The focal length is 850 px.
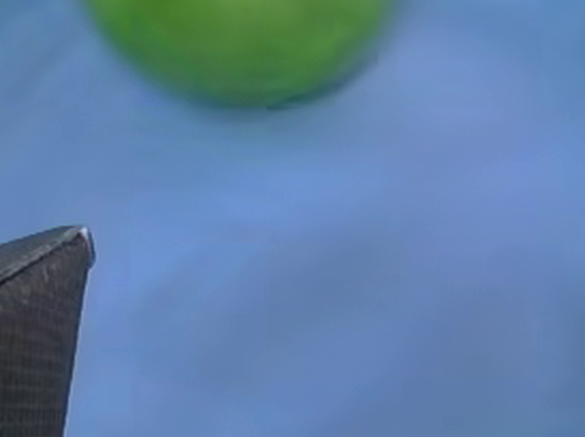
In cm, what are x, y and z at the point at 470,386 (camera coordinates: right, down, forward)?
(3.1, 3.0, 15.0)

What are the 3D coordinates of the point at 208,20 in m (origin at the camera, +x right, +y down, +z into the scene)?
(-0.019, -0.044, 0.184)

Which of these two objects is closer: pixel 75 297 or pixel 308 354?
pixel 75 297

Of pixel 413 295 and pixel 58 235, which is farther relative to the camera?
pixel 413 295

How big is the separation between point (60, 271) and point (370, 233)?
0.10 meters

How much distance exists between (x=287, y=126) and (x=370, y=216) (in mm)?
34

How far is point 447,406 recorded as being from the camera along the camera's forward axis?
0.485 ft

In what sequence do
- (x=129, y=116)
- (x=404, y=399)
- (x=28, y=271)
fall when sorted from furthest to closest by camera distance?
(x=129, y=116)
(x=404, y=399)
(x=28, y=271)

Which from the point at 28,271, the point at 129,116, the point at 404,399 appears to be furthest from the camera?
the point at 129,116

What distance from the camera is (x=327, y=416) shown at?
0.490 ft

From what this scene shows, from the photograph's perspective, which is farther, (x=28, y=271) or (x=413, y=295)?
(x=413, y=295)

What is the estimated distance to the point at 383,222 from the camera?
0.18m

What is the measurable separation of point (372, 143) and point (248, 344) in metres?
0.06

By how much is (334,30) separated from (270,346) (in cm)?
7.8

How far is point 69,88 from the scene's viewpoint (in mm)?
212

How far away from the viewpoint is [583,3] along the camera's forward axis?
20.4cm

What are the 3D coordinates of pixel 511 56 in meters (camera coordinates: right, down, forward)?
(0.054, -0.040, 0.210)

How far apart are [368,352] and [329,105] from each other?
7.1cm

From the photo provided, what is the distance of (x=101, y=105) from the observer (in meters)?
0.21

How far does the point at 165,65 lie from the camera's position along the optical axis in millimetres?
192

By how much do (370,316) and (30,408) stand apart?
9.5cm

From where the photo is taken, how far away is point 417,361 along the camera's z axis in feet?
0.52

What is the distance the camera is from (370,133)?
20.1 centimetres
